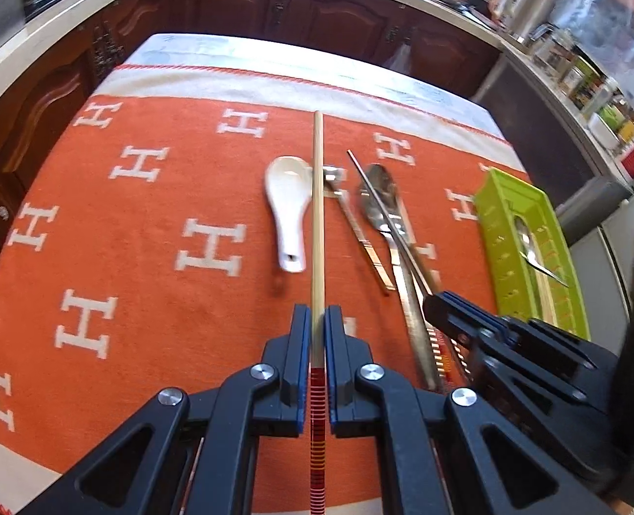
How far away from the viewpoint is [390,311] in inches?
9.01

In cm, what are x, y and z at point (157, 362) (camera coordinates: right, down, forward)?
(-10.3, 7.0, 16.7)

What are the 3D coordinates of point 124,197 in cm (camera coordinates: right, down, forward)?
(-16.0, -4.6, 21.0)

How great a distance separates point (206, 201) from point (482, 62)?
1101 mm

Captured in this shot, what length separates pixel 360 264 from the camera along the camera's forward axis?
9.50 inches

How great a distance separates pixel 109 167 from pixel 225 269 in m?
0.151

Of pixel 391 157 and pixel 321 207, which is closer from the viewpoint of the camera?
pixel 321 207

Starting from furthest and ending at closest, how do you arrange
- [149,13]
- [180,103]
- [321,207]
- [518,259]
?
[149,13]
[180,103]
[518,259]
[321,207]

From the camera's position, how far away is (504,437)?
0.165 feet

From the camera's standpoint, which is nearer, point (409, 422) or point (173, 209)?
point (409, 422)

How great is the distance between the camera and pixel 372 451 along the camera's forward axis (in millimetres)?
175

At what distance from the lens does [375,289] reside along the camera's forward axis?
23.5 cm

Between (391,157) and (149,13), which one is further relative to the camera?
(149,13)

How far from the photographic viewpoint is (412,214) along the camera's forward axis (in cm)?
28.4

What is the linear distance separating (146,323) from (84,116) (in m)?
0.250

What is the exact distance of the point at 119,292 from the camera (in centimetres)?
17.8

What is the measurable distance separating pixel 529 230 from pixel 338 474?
1.172ft

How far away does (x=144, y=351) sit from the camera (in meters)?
0.167

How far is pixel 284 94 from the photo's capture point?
12.73 inches

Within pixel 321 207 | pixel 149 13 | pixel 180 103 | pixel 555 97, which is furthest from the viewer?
pixel 555 97

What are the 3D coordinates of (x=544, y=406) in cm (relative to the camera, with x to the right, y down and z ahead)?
(8.5, 5.9, 7.9)

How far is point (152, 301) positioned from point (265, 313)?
0.080m

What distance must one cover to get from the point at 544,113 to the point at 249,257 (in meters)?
0.906
